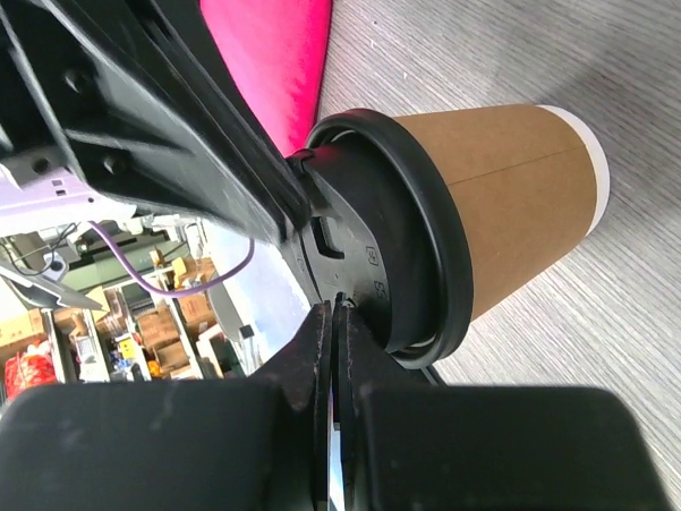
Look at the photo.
A string stretched from the surface at [317, 24] to the surface at [229, 392] would measure thirty centimetres.
The surface at [229, 392] has a depth from the camera of three centimetres.
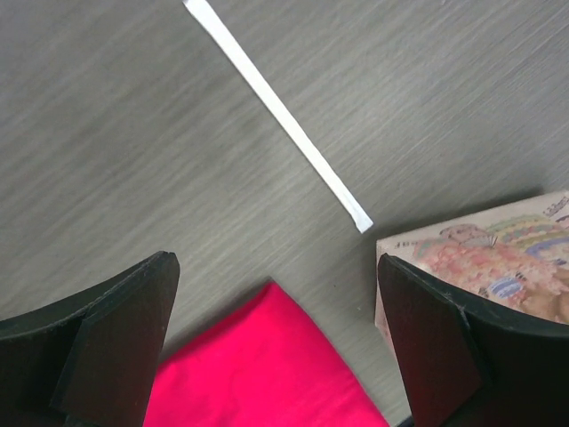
A string stretched from the surface at [435, 372] to the surface at [412, 248] would measure twenty-four centimetres.
The surface at [412, 248] has a depth from the camera of thirty-three centimetres.
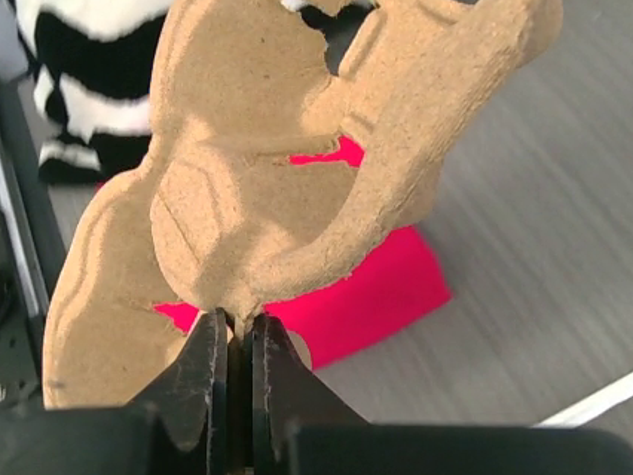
A string stretched from the surface at [620, 287] to the surface at [395, 374] would measure sixteen centimetres.
The surface at [20, 230] has a depth from the camera of fifty-two centimetres.
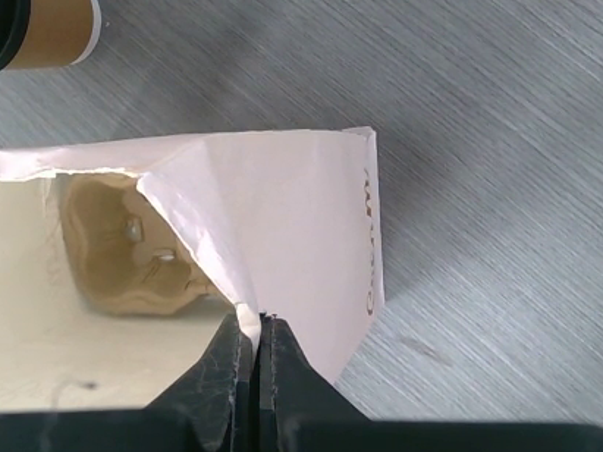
A string stretched from the surface at [85, 187] to the surface at [273, 85] would measure thirteen centimetres.
The surface at [28, 396] has a depth from the camera of twenty-five centimetres.
